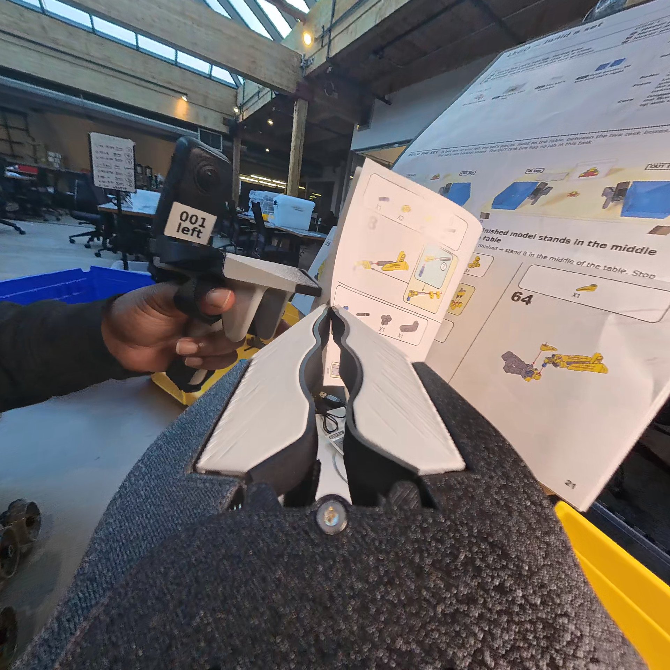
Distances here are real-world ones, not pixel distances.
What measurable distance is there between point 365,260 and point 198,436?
0.386 feet

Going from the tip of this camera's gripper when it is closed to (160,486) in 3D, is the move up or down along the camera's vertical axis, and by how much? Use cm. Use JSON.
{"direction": "down", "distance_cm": 4.7}

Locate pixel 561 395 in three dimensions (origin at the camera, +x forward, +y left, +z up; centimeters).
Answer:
(15.8, -12.8, -3.4)

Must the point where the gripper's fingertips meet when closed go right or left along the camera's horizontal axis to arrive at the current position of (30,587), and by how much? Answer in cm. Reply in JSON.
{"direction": "left", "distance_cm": 22.5}

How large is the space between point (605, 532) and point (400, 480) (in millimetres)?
1554

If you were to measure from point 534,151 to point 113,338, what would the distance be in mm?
380

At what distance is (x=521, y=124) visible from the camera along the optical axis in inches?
10.10

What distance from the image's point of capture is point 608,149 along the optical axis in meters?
0.195

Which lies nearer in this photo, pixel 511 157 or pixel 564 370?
pixel 564 370

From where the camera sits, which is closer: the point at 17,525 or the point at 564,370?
the point at 564,370

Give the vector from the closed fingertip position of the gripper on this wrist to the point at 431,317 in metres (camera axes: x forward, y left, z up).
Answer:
(0.025, -0.061, -0.003)

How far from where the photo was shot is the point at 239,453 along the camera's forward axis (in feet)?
0.219

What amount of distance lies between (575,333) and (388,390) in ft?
0.487

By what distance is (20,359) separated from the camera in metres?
0.231

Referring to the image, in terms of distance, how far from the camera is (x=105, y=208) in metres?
2.339

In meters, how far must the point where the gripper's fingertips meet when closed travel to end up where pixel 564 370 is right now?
0.137

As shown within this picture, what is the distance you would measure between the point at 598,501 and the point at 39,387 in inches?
72.95

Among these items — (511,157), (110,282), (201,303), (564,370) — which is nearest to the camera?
(564,370)

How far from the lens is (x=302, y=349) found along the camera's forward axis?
101mm

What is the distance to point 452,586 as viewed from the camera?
0.142ft

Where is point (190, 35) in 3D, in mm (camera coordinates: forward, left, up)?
(3784, 1952, 4028)

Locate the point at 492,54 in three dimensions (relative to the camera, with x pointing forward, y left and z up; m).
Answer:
(3.527, -1.977, 3.523)

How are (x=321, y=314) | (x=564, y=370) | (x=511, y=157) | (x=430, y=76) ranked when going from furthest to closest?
(x=430, y=76)
(x=511, y=157)
(x=564, y=370)
(x=321, y=314)

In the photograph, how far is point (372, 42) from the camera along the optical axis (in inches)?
151.13

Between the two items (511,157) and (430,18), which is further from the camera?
(430,18)

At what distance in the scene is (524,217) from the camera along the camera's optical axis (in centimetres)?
21.4

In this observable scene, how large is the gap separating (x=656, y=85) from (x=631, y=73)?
0.099 ft
